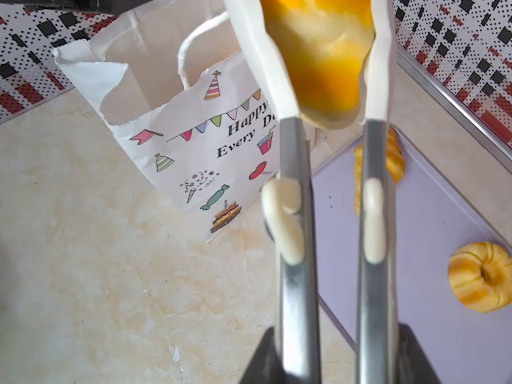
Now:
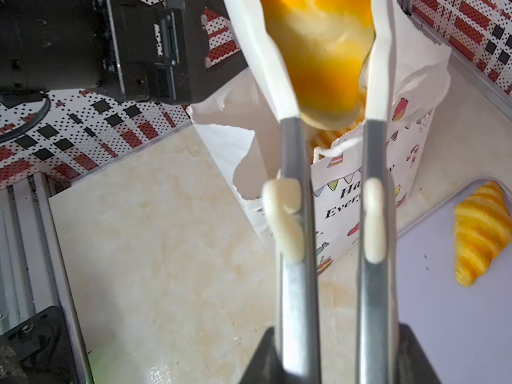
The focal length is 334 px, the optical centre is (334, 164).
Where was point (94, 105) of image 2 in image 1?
out of view
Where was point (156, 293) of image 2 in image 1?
[53, 259]
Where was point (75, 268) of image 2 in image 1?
out of view
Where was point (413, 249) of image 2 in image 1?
[318, 191]
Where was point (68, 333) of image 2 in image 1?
out of view
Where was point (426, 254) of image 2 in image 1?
[329, 194]
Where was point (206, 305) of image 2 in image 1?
[111, 264]
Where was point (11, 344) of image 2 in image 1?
out of view
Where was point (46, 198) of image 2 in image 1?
out of view
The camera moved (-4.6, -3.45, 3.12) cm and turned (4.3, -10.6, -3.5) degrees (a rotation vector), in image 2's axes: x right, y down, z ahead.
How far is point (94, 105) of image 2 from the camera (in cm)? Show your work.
In image 1: out of view, so can't triangulate
Depth by eye ≈ 51.5 cm
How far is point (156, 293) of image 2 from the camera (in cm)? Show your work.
In image 1: (53, 259)
Lens distortion: small, but non-square pixels can throw off triangulation
Depth by eye ≈ 45.2 cm
